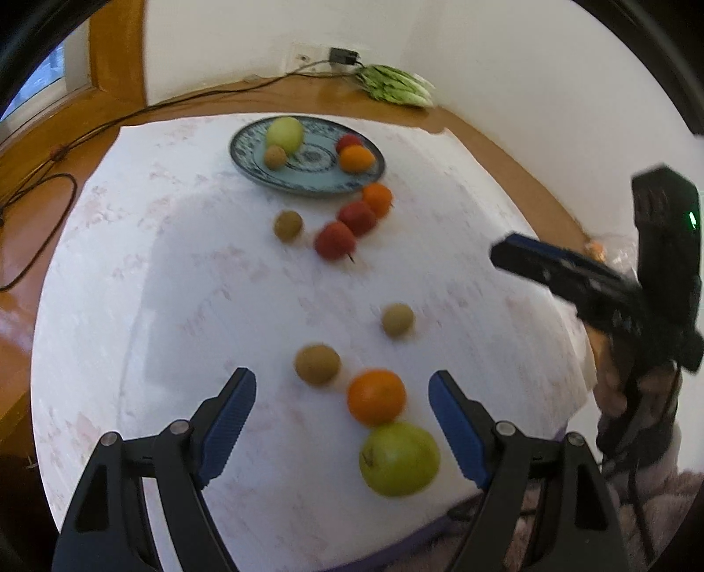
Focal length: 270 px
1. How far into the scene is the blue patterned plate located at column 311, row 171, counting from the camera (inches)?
It's about 10.3 in away.
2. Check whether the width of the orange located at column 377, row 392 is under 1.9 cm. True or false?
False
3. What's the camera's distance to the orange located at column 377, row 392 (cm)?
It's 13.8 cm away.
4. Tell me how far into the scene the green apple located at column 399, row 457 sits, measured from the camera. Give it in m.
About 0.114 m.
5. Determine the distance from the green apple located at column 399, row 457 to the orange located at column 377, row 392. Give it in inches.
About 1.5 in.
